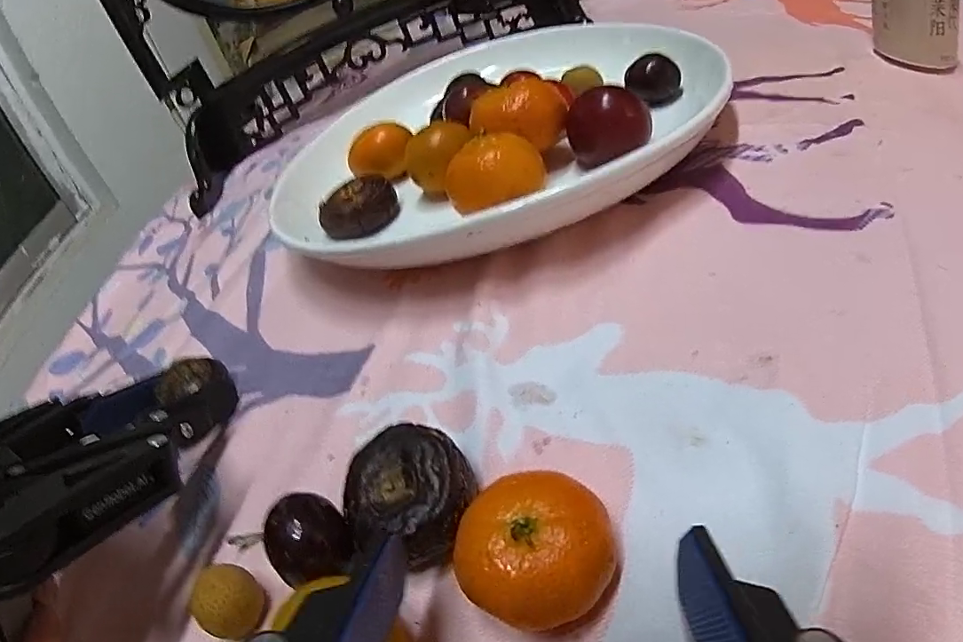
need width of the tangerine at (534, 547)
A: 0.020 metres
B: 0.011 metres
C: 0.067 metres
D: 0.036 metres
D

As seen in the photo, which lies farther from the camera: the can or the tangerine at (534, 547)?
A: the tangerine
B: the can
B

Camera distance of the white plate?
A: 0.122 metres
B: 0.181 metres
B

